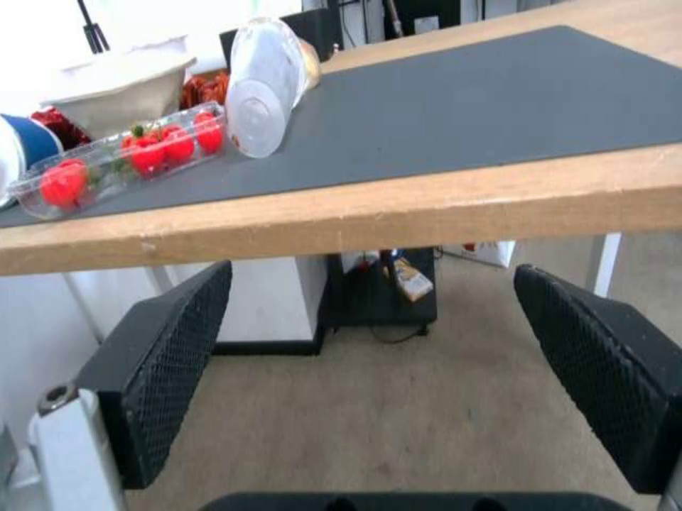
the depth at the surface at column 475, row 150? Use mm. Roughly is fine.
239 mm
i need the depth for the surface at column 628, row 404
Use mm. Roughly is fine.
75 mm
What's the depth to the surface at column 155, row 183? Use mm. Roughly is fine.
330 mm
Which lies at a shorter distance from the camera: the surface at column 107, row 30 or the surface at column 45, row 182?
The surface at column 45, row 182
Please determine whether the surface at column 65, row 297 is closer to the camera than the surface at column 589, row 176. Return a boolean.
False
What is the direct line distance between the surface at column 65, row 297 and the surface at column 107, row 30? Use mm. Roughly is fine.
738 mm
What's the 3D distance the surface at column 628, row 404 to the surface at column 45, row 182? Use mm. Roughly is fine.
402 mm
